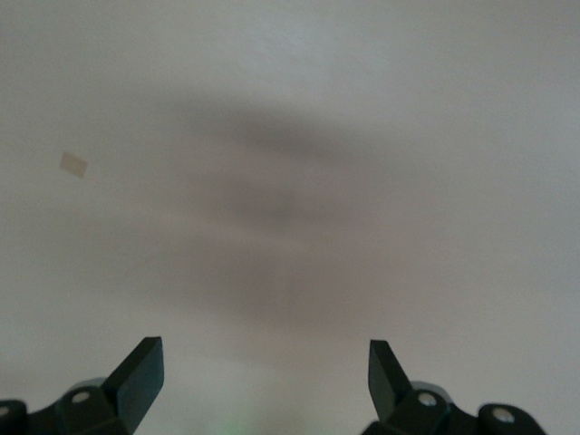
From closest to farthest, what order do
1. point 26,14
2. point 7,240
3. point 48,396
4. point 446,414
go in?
1. point 446,414
2. point 26,14
3. point 7,240
4. point 48,396

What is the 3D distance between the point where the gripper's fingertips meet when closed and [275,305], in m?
0.353

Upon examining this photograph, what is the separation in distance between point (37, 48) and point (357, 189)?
15.57 inches

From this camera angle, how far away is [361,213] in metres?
0.459

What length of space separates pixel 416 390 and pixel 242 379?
1.673 feet

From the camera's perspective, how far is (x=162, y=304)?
0.506 m

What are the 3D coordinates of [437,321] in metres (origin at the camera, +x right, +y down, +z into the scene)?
(0.219, 0.155, 0.528)

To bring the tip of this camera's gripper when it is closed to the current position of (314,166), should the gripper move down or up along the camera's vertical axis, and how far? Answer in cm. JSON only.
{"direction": "up", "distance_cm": 12.5}

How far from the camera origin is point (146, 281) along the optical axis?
0.491 m

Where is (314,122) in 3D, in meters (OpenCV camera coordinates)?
(0.026, -0.114, 0.414)

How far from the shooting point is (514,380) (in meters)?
0.578

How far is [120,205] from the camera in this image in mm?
447

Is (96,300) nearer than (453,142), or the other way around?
(453,142)

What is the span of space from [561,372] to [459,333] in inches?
7.98

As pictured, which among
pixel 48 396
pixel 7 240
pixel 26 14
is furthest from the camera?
pixel 48 396

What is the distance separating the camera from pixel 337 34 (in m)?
0.380

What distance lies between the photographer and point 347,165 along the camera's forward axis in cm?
43.5

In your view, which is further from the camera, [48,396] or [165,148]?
[48,396]

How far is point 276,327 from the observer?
526 millimetres

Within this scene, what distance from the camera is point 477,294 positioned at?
511 millimetres

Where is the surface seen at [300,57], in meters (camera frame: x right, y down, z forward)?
(0.009, -0.179, 0.387)

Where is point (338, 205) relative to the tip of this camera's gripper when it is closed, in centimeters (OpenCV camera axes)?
(7.0, -7.7, 29.1)

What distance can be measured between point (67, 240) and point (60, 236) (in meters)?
0.010

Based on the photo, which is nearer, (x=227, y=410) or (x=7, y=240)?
(x=7, y=240)

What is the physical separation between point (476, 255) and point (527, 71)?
0.238 meters

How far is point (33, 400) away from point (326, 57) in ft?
2.253

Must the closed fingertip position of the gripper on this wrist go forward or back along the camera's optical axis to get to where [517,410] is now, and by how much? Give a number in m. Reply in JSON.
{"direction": "back", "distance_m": 0.067}
